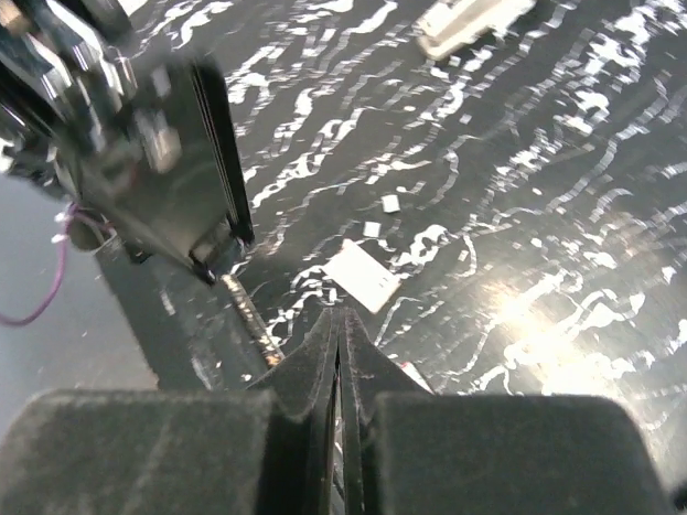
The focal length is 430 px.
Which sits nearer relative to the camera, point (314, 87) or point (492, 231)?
point (492, 231)

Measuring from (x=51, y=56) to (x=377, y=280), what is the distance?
338 millimetres

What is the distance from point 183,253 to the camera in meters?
0.166

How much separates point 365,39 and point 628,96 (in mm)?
275

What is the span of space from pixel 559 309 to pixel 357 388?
13.48 inches

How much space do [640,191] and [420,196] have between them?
190mm

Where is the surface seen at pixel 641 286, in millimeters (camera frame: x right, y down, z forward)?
(248, 24, 356)

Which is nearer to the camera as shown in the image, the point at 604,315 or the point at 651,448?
the point at 651,448

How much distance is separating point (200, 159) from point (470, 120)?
36.3cm

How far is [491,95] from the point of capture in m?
0.432

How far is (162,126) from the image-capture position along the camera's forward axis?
0.114 metres

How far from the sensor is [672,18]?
0.399m

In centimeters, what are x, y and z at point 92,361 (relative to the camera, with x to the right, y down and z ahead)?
(-29.4, 12.1, 49.9)

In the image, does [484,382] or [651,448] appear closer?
[651,448]

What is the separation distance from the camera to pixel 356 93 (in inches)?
18.80

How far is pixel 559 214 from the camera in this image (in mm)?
387

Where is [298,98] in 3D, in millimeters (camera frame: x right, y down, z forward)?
(-52, -183, 498)

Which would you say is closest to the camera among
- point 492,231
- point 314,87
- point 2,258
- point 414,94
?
point 492,231

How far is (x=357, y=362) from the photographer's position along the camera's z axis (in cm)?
9.6

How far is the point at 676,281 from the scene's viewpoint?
0.349 m

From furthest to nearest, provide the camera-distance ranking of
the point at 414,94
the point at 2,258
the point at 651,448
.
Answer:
the point at 2,258 > the point at 414,94 > the point at 651,448

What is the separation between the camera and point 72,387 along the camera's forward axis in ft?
1.639

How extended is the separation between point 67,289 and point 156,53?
333 mm
